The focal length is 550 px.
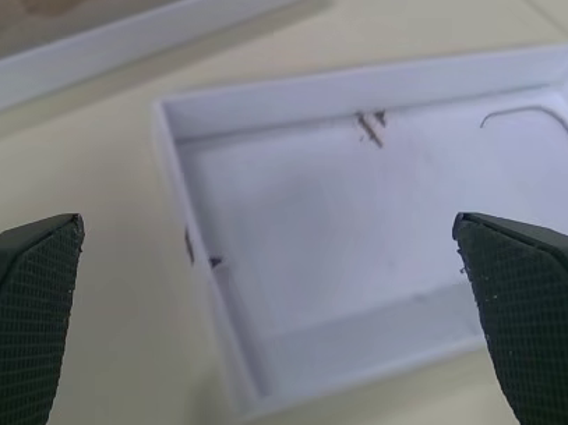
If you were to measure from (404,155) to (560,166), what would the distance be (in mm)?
81

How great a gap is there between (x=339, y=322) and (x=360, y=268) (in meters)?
0.025

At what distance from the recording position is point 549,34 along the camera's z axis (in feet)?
1.076

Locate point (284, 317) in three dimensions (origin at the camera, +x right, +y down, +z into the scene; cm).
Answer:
(0.0, 3.6, 19.2)

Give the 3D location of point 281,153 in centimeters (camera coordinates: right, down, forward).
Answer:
(-0.1, -2.4, 23.0)

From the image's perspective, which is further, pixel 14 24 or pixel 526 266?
pixel 14 24

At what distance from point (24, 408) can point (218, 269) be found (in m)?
0.127

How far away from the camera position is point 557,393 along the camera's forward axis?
0.077 meters

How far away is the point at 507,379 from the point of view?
0.301 feet

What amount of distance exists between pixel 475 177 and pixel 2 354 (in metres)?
0.227

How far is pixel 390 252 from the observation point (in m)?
0.219

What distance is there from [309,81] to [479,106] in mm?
99

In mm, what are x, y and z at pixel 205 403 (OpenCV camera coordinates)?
(-24, 59, 169)

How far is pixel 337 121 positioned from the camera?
0.812ft

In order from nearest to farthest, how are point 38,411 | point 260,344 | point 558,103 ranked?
point 38,411, point 260,344, point 558,103

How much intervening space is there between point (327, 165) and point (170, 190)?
0.230 ft

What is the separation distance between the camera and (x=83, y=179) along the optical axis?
20.0 cm

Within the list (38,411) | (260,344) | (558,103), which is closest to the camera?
(38,411)

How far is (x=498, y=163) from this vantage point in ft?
0.866

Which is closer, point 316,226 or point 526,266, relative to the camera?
point 526,266

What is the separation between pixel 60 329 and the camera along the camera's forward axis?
0.278 feet

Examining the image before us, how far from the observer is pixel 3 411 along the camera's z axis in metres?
0.064

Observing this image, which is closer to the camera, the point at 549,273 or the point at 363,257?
the point at 549,273
